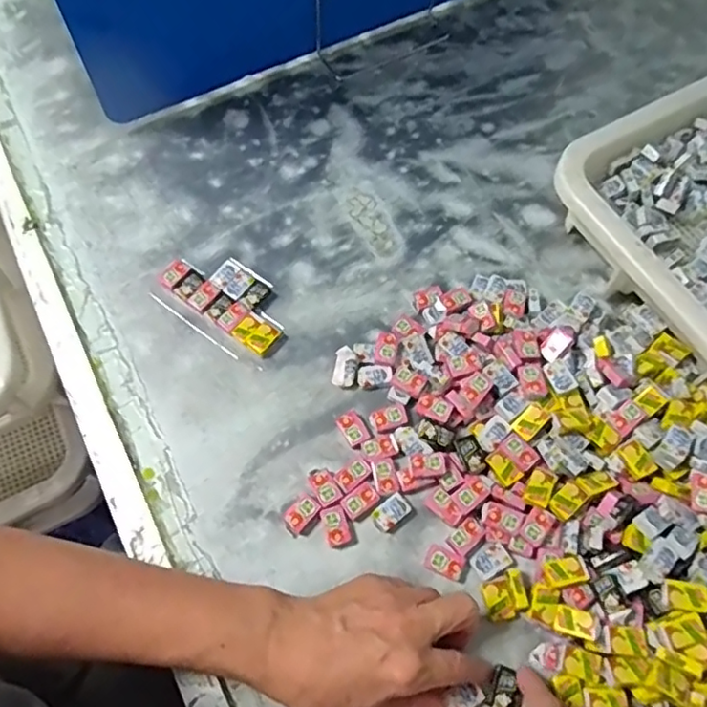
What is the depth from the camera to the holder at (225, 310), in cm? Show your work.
Edges: (171, 262), (281, 341)
Real size across the view ≈ 11.6 cm
Apparent size = √((281 − 171)² + (341 − 262)²) = 135 px
Focal length ≈ 600 px
Depth = focal length × real size ÷ apparent size = 600 × 11.6 ÷ 135 = 51.6 cm
